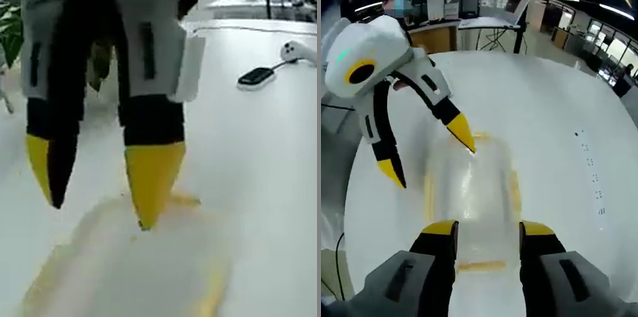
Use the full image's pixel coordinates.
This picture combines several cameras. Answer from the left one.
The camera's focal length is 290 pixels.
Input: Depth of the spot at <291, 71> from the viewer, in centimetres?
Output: It's roughly 64.4 cm from the lens.
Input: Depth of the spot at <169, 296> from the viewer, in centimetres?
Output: It's roughly 22.4 cm from the lens.
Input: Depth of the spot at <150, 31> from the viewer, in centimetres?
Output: It's roughly 11.6 cm from the lens.
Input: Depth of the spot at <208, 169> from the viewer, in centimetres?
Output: It's roughly 36.2 cm from the lens.
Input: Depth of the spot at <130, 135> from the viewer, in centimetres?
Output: It's roughly 13.1 cm from the lens.
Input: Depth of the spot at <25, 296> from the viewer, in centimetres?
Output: It's roughly 24.6 cm from the lens.
